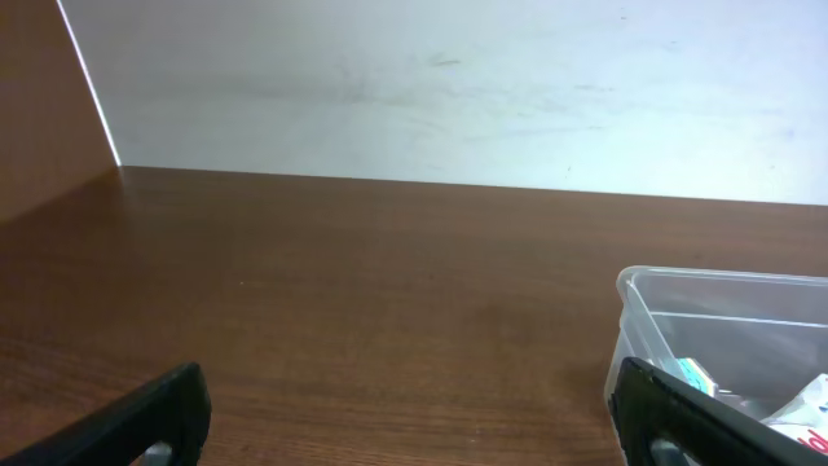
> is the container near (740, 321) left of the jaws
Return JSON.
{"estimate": false}
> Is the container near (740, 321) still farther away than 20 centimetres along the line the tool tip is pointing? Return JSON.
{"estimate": false}
